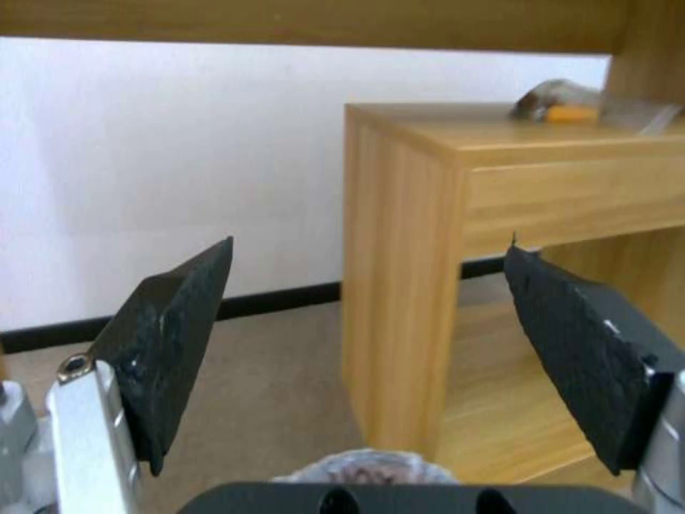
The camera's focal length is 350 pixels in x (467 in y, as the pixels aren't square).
depth of the point at <187, 82> (metres) ... 0.83
sensor-to-point at <41, 66> distance (metres) ... 0.74
the point at <272, 123> depth value (metres) ... 0.91
the point at <353, 68> observed depth (metres) ... 0.92
